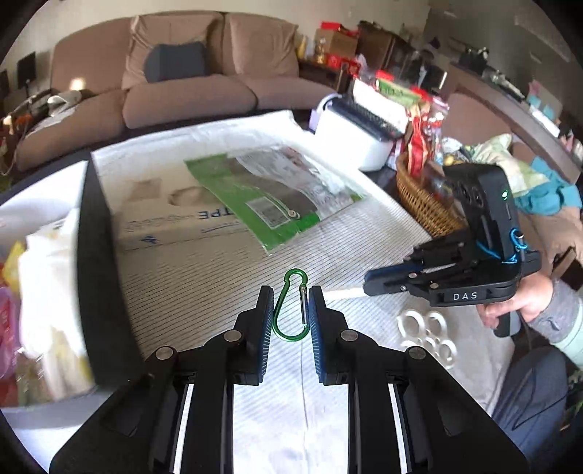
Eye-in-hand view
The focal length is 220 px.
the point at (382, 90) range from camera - 537 millimeters
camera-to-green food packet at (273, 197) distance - 309 millimeters
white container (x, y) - (357, 135)
